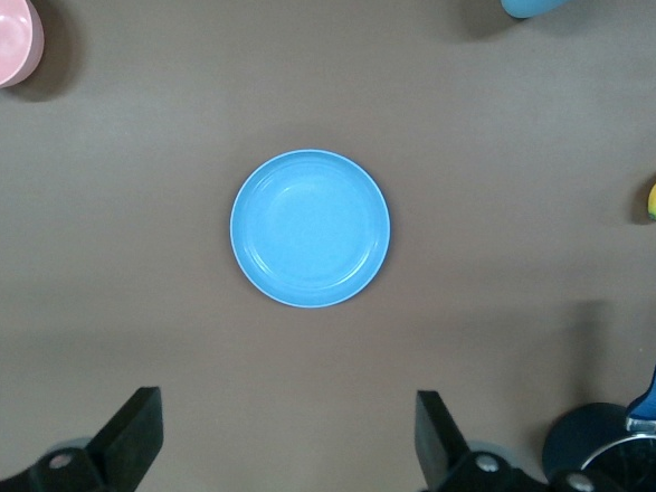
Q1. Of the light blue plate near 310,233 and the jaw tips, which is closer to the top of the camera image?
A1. the light blue plate near 310,233

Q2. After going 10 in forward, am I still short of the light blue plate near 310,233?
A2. yes

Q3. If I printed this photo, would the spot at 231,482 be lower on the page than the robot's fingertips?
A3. yes

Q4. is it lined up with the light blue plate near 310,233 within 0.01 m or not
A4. no

